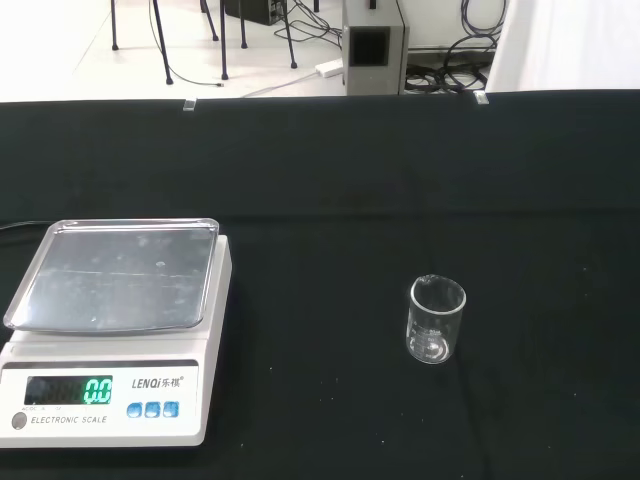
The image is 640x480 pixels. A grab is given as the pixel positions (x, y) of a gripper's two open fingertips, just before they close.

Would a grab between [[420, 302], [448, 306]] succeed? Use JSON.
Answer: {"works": false, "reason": "too_narrow"}

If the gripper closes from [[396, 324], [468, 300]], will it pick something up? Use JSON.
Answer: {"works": true}

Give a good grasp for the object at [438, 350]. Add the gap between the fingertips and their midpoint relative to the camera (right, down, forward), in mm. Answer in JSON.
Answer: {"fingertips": [[398, 305], [472, 320]], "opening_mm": 74, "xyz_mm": [112, 72, 612]}

